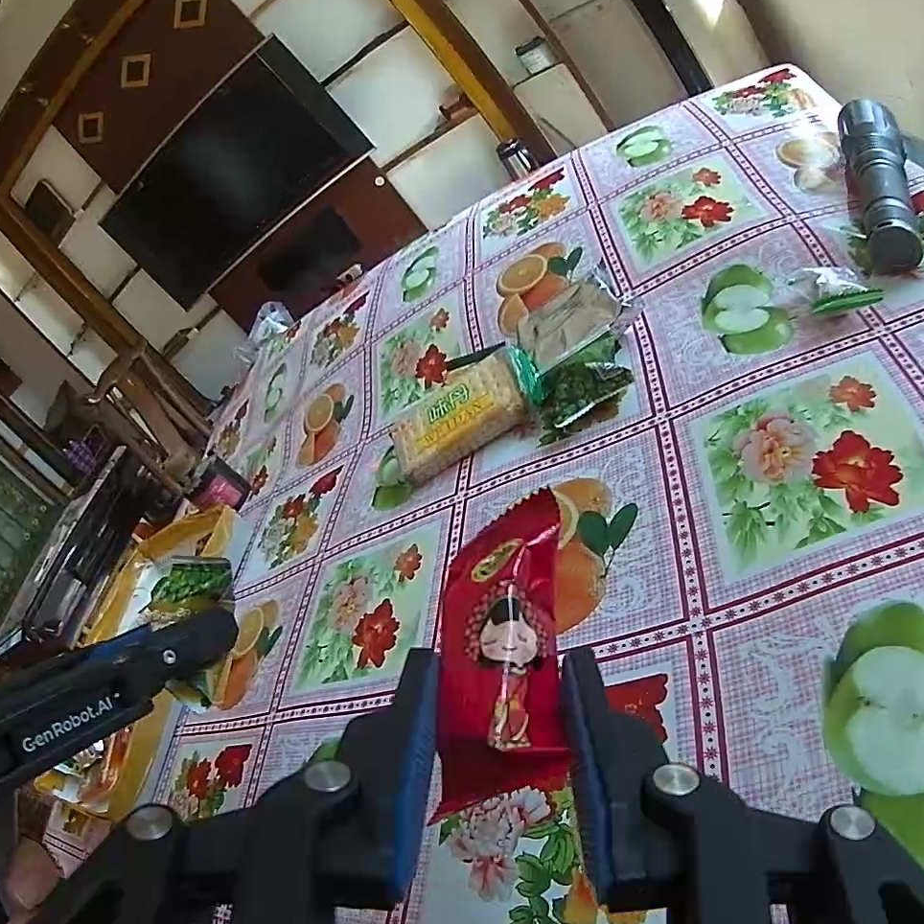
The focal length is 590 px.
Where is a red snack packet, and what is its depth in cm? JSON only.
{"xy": [499, 674], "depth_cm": 10.7}
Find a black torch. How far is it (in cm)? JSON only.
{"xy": [866, 128], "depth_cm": 25.4}
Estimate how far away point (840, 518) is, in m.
0.189
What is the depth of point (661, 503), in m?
0.250
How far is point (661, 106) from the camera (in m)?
1.746
